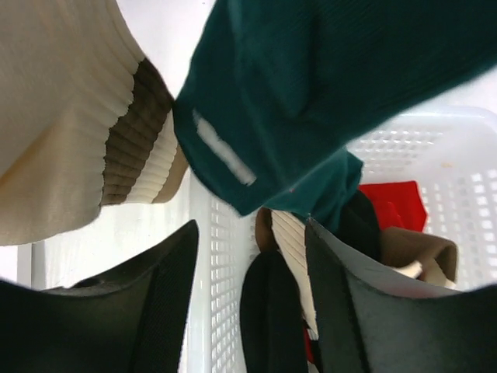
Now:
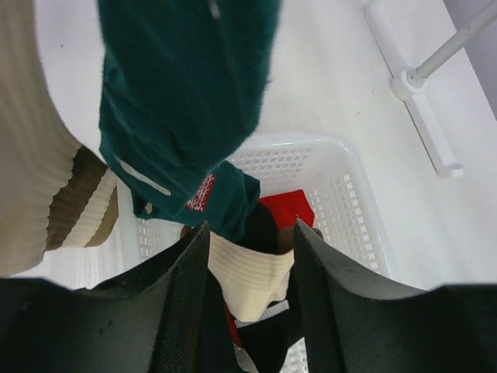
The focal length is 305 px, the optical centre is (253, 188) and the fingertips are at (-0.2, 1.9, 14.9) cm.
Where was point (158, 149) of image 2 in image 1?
[274, 69]
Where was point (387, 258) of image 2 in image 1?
out of view
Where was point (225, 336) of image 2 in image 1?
[301, 350]
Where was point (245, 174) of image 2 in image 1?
[349, 152]
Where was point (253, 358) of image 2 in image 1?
out of view
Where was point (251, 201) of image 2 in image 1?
[349, 187]
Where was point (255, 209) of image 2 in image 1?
[354, 198]
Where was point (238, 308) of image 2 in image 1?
[315, 316]
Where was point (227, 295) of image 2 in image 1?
[304, 298]
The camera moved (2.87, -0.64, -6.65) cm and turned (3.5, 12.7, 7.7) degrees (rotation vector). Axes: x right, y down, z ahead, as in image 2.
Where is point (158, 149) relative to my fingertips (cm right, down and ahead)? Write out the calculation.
Match in image 1: (274, 69)
Lens distortion: small
Corrected for the turn = (274, 69) rotated by (-3.5, -12.7, -7.7) degrees = (192, 91)
Parallax in y = 91 − 149 = -58 px
Pixels from centre = 91 − 188 = -97 px
Depth = (focal length × move down − pixels from centre × move ahead) / parallax = (305 × (-0.64) − (-97) × (-6.65)) / (-58) = (-195.2 − 645.05) / (-58) = -840.25 / (-58) = 14.5 cm
Right of the camera = (x − centre x) × depth / focal length = (158 − 253) × 14.5 / 305 = -4.5 cm
Down from the camera = (y − centre y) × depth / focal length = (149 − 188) × 14.5 / 305 = -1.9 cm
Offset = (right, down, depth) − fingertips = (-4.5, -1.9, 14.5) − (-0.2, 1.9, 14.9) = (-4.3, -3.8, -0.4) cm
Between the fingers? no
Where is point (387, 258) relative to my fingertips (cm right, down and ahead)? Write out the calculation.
Match in image 1: out of view, so can't triangulate
Depth by eye ≈ 32.7 cm
Right of the camera ≈ 14.5 cm
Down from the camera ≈ 7.6 cm
Offset = (right, down, depth) − fingertips = (14.5, 7.6, 32.7) − (-0.2, 1.9, 14.9) = (14.7, 5.7, 17.8) cm
Between the fingers? no
